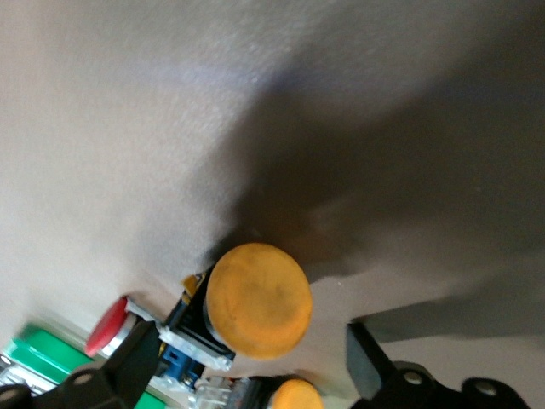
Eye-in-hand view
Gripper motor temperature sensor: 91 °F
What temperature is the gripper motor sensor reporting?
91 °F

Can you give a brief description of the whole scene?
A wrist or gripper camera looks at a plain, pale surface with a large dark shadow spreading across the upper right. Several push-button-like parts with coloured round caps sit near the bottom, along with a green object in the corner. Black gripper fingers reach in from the lower edge on both sides.

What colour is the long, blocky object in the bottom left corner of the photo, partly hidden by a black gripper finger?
It is bright green.

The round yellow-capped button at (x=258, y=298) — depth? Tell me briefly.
Approximately 0.107 m.

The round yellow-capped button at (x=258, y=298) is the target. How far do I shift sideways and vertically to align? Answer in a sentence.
Adjust 0.005 m to the right and 0.036 m up.

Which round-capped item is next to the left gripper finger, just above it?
The one with the red cap.

